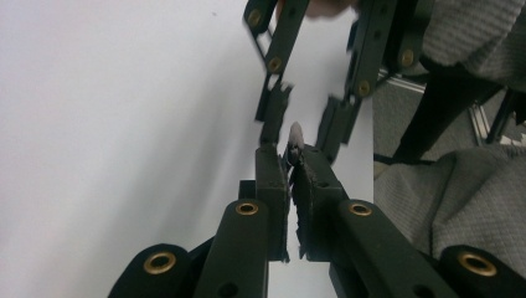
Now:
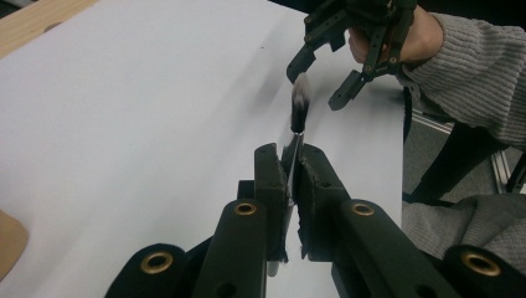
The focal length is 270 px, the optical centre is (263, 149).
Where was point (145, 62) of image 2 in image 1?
[79, 40]
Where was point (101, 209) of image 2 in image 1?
[30, 210]
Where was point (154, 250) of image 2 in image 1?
on the gripper
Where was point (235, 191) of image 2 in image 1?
[189, 173]
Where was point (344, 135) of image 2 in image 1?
[310, 100]
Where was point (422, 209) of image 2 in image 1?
[401, 169]
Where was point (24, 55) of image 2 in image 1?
out of view
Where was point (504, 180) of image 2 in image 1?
[484, 135]
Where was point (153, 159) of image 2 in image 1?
[92, 147]
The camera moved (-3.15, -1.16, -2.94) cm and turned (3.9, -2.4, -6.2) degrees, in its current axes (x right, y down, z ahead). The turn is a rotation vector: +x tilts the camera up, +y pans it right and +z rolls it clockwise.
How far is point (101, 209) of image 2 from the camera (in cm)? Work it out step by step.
In image 1: (30, 210)
Lens distortion: small
Corrected for the turn = (30, 210) rotated by (-3.9, 2.4, 6.2) degrees = (40, 202)
Parallax in x = 40 − 101 = -61 px
Pixels from centre = 40 − 263 = -223 px
Depth = (focal length × move right − pixels from centre × move ahead) / parallax = (270 × (-3.15) − (-223) × (-2.94)) / (-61) = (-850.5 − 655.62) / (-61) = -1506.12 / (-61) = 24.7 cm
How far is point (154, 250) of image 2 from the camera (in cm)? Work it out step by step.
In image 1: it moves with the camera, so can't triangulate
Estimated depth ≈ 5.9 cm
